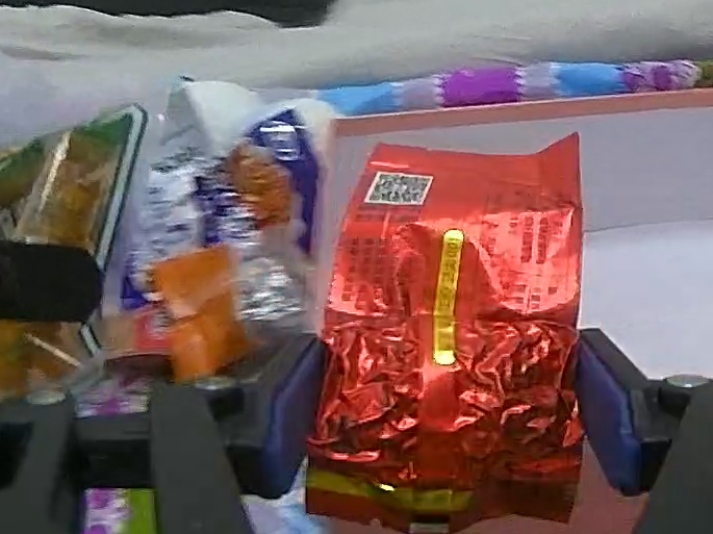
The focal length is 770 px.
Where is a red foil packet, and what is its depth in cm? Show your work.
Location: (464, 313)
Edges: (321, 335), (577, 334)
Size in pixels = √((577 − 321)² + (335 − 334)²) = 256 px
Real size ≈ 4.6 cm
Depth = focal length × real size ÷ size in pixels = 770 × 4.6 ÷ 256 = 13.8 cm
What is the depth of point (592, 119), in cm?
55.6
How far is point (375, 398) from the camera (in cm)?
12.9
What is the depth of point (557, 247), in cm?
14.3
